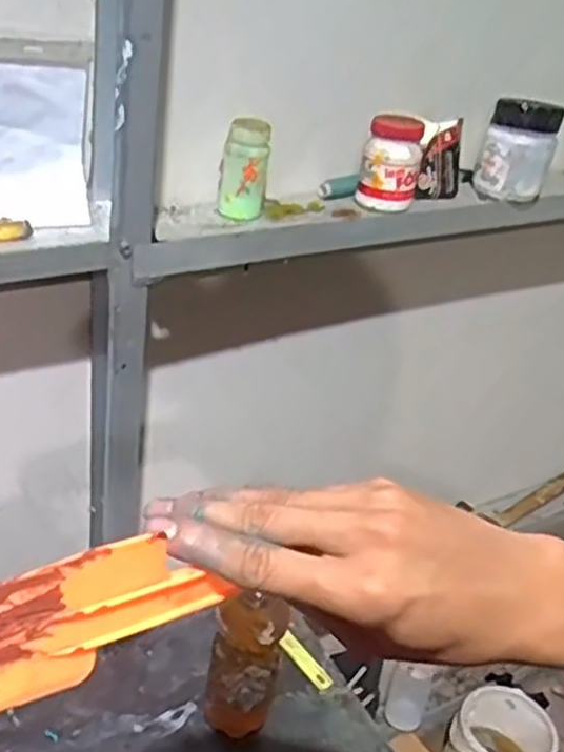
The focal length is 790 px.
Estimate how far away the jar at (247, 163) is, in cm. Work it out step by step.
Opposite edges: (249, 117), (238, 221)
True size ~ 10.2 cm
Size in pixels = sqrt((249 - 238)**2 + (221 - 117)**2) = 105 px
Depth = focal length * true size / size in pixels = 790 * 10.2 / 105 = 76.7 cm
